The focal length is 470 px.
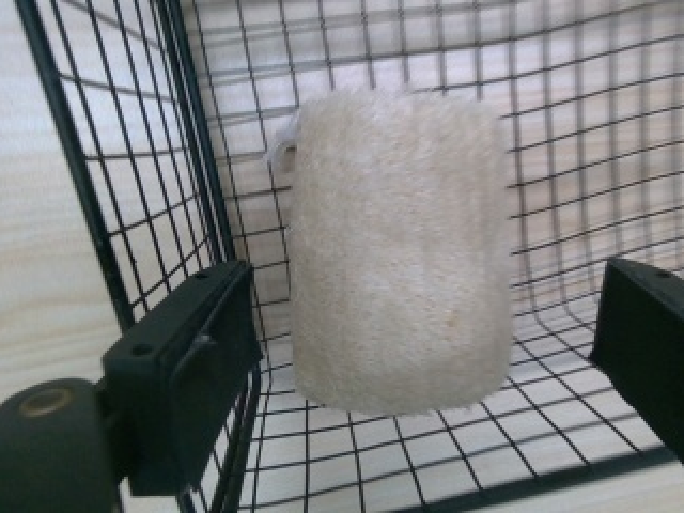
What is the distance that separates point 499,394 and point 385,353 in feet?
0.354

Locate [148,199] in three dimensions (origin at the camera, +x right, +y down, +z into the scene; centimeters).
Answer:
(-6.4, -1.9, 15.9)

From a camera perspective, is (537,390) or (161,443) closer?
(161,443)

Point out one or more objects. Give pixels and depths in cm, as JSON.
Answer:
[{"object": "sponge", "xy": [398, 251], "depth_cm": 10.5}]

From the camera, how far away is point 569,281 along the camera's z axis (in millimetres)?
181

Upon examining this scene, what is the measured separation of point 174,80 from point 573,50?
0.137 metres

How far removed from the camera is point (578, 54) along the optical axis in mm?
160

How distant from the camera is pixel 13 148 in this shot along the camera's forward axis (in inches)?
6.00

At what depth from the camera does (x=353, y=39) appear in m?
0.153

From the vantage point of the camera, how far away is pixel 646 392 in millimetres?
77

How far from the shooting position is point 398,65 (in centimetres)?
15.6

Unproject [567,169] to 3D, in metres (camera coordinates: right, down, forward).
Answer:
(0.086, -0.033, 0.170)

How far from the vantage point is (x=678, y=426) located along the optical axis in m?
0.069

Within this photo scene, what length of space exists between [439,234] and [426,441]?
0.399ft

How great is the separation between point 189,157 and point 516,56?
118 mm

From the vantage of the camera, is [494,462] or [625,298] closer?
[625,298]

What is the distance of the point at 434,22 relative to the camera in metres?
0.154

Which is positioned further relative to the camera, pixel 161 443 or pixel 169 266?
pixel 169 266
